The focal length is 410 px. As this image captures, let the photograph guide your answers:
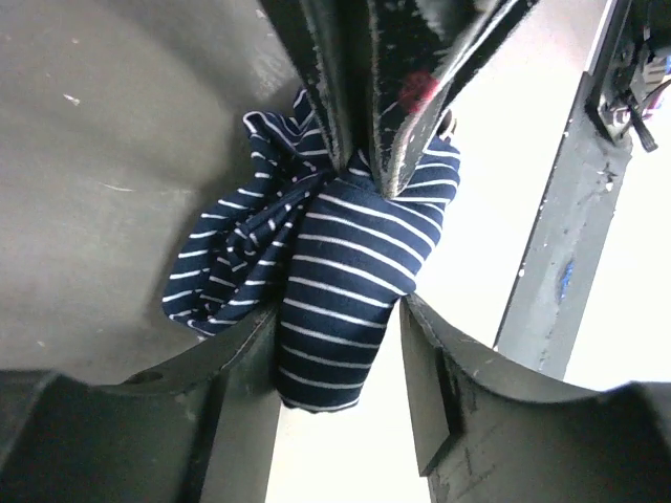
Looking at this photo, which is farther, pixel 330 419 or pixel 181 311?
pixel 330 419

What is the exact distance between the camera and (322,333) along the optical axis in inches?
4.80

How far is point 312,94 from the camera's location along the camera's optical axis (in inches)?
3.55

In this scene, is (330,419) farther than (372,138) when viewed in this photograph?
Yes

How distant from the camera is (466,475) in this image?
71 millimetres

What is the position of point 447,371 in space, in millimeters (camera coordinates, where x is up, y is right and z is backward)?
(-24, 22, -83)

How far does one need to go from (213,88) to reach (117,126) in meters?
0.03

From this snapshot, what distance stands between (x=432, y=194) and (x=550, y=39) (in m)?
0.19

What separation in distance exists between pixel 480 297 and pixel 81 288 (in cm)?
20.4

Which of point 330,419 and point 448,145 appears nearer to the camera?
point 448,145

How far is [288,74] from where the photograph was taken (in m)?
0.14

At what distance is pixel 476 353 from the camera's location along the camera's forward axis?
3.56 inches

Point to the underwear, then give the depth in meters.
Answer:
[341, 262], 0.122 meters

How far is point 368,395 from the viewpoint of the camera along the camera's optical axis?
19.4 cm

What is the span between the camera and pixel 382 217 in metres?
0.12

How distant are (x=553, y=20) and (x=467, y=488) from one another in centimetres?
27.6

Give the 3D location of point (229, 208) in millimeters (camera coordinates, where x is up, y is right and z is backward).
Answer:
(14, -36, -131)

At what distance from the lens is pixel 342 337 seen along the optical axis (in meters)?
0.12
